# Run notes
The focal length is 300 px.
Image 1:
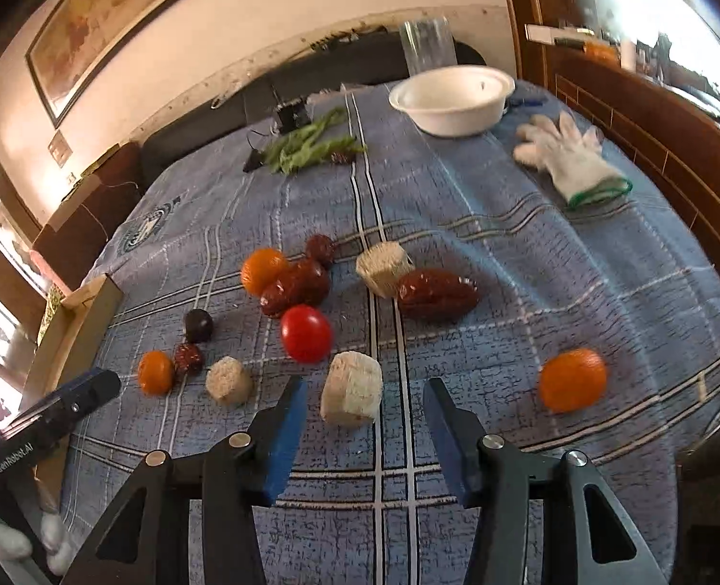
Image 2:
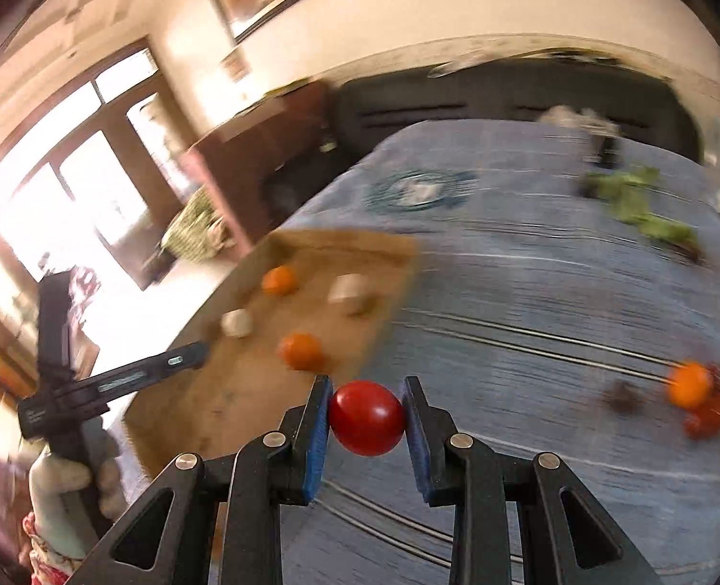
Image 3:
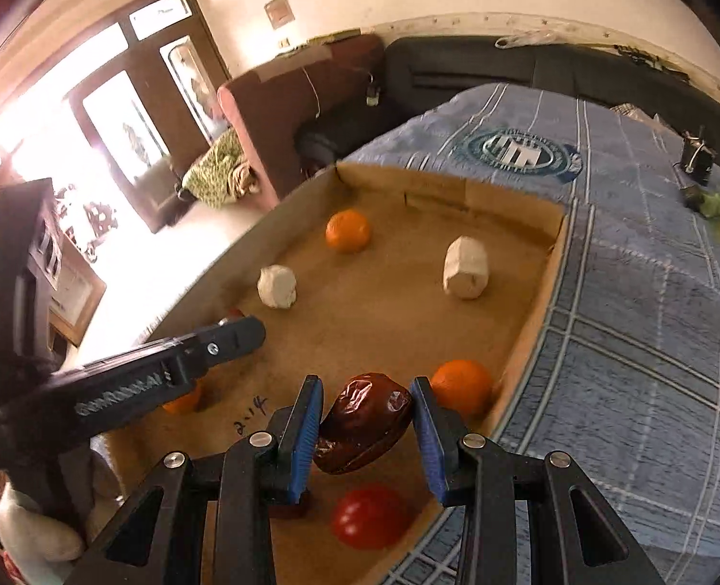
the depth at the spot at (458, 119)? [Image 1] 25.5cm
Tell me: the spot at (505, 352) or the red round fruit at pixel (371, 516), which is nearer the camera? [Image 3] the red round fruit at pixel (371, 516)
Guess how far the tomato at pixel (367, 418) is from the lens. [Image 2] 9.6cm
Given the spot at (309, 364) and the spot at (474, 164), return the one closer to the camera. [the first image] the spot at (309, 364)
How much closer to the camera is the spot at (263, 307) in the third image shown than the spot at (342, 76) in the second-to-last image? 127.8cm
